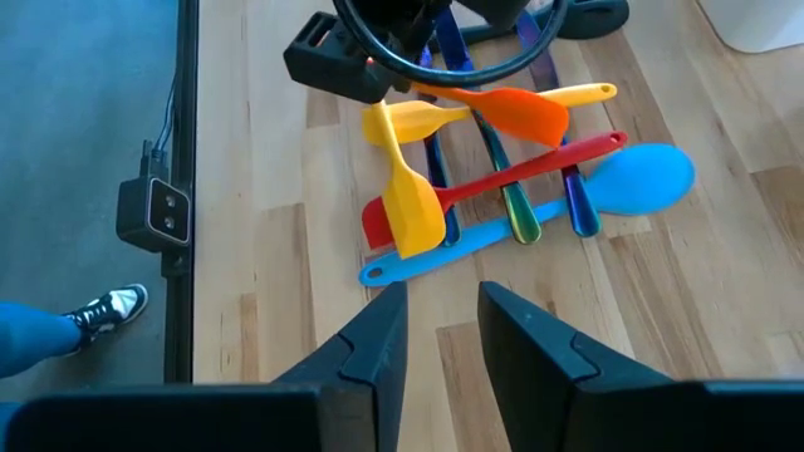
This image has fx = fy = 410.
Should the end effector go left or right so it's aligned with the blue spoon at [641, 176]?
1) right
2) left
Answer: 1)
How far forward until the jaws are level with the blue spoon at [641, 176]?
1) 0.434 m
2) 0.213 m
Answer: 2)
